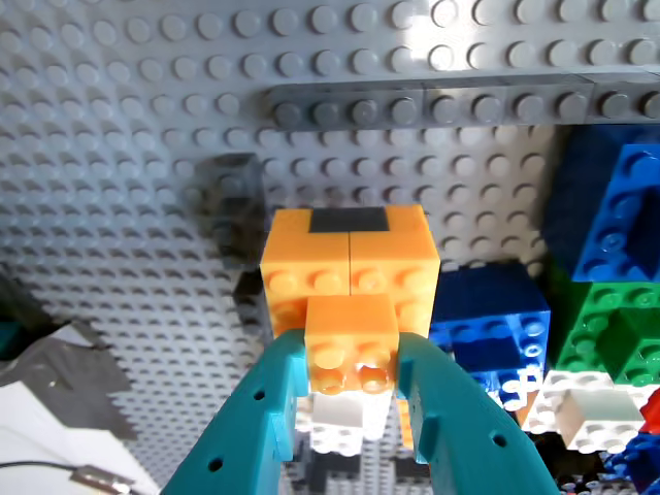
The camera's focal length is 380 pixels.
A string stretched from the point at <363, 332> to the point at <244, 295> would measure 4 centimetres.
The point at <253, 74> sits 8 centimetres from the camera.
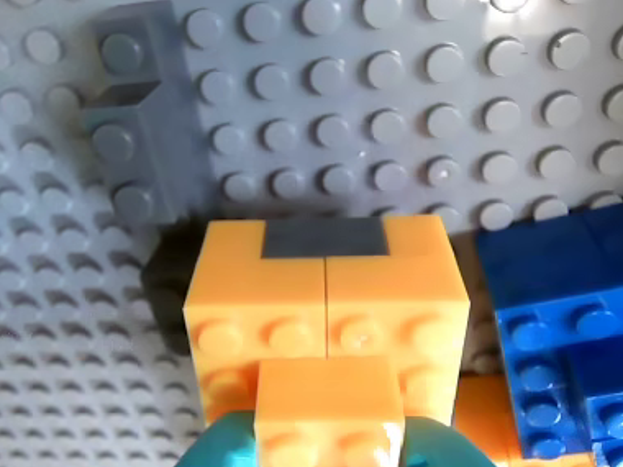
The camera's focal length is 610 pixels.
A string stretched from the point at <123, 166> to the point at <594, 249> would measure 6 centimetres.
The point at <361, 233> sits 8 centimetres from the camera.
